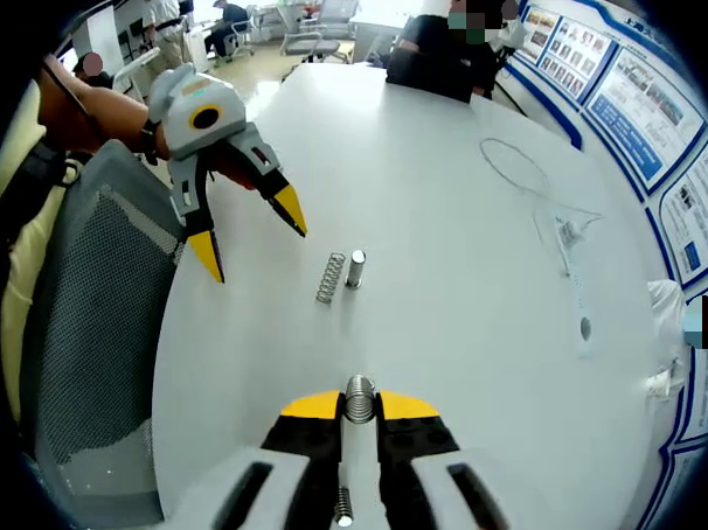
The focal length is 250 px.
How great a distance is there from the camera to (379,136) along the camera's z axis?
0.368 meters

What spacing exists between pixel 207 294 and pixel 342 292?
14.7 cm

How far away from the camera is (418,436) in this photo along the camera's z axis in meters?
0.064

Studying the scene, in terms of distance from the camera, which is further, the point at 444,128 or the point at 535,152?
the point at 535,152

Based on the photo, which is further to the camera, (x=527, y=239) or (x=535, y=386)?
(x=527, y=239)

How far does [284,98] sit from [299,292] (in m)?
0.419

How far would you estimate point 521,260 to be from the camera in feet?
0.956

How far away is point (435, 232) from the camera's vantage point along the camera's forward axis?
0.292 m

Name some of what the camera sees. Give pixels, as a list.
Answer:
- grey mesh chair (89, 340)

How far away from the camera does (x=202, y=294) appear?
229 mm

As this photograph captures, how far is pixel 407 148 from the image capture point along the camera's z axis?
361 mm

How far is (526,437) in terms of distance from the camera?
0.613 feet

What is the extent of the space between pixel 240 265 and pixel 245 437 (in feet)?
0.586

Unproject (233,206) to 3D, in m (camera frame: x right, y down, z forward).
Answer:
(-0.154, -0.076, 0.281)

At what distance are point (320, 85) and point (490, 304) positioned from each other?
1.794 feet

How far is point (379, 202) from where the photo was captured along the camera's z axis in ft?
0.992

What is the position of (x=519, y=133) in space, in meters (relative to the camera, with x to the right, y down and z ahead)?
(0.435, -0.359, 0.478)

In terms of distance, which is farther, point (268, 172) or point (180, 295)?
point (180, 295)
